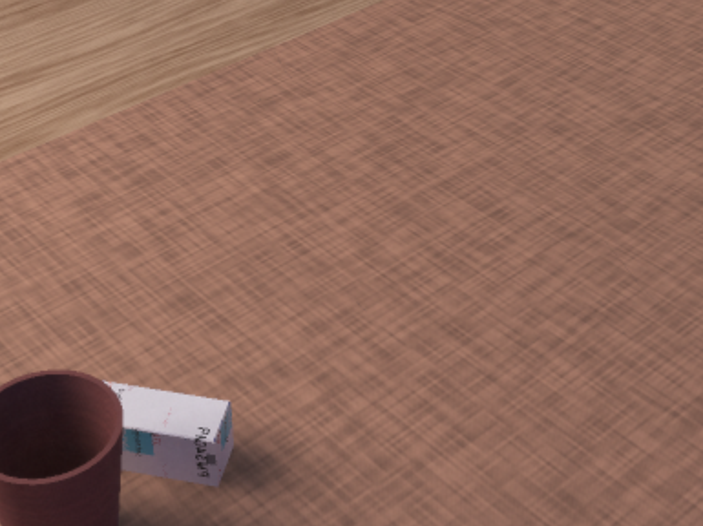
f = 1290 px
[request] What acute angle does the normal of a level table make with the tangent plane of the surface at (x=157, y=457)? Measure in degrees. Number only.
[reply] 0
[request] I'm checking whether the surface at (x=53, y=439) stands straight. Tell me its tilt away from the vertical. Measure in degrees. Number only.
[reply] 8
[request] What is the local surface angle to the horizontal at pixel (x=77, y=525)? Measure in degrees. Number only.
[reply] 83
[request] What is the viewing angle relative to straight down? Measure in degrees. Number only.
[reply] 51
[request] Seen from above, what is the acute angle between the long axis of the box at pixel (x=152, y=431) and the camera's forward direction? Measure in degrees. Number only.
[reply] 78
